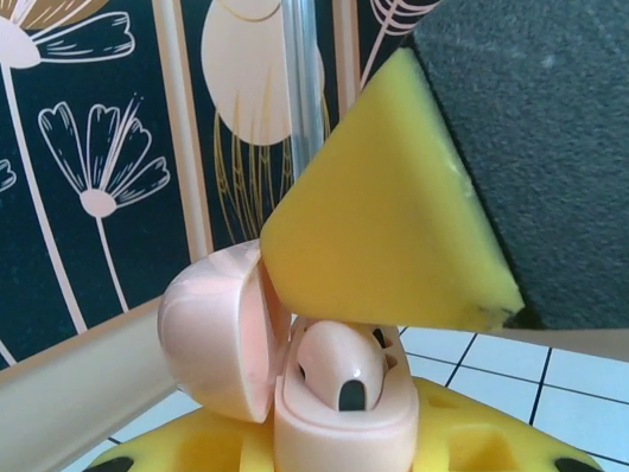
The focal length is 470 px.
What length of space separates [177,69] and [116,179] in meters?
0.164

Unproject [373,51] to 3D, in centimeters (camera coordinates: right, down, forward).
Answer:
(9.2, -28.8, 72.6)

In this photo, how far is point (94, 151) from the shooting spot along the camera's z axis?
0.516 m

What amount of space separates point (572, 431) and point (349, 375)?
0.515 metres

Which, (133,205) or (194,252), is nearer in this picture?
(133,205)

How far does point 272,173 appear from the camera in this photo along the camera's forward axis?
2.542ft

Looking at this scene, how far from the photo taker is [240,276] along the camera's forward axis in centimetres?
6.8

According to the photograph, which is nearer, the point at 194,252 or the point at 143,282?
the point at 143,282

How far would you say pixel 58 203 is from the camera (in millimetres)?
490

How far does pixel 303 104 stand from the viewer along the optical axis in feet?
2.610

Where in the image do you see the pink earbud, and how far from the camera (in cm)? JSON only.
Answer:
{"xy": [342, 365], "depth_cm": 6.2}

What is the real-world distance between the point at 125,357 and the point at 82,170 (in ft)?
0.744

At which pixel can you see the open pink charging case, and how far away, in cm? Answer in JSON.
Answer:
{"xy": [345, 440], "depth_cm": 5.7}

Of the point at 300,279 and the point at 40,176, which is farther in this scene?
the point at 40,176

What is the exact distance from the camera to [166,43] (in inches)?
22.83

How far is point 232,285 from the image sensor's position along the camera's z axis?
0.218 feet

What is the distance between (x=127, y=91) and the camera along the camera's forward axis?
0.542 metres

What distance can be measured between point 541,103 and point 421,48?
0.014 m

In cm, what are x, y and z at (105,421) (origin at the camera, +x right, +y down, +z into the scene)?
(-24.2, 21.5, 55.1)
